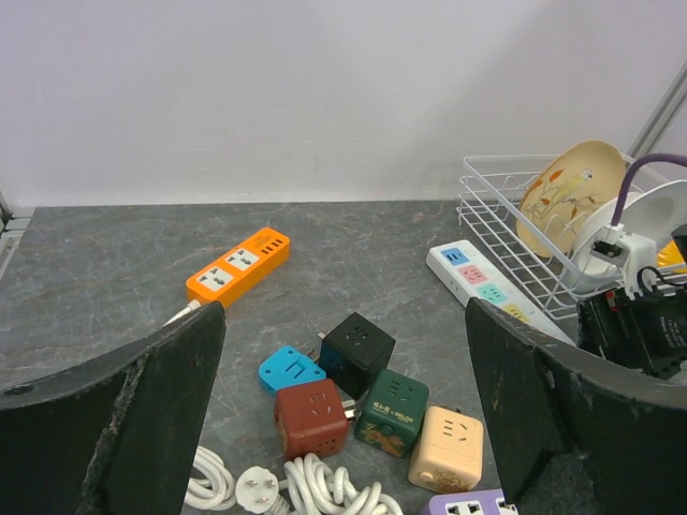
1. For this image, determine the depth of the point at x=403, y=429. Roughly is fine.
390 mm
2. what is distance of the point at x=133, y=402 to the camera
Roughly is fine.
88 mm
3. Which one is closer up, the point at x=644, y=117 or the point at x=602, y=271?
the point at x=602, y=271
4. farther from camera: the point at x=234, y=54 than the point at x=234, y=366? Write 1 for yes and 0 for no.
1
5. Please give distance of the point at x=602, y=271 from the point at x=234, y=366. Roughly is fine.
543 mm
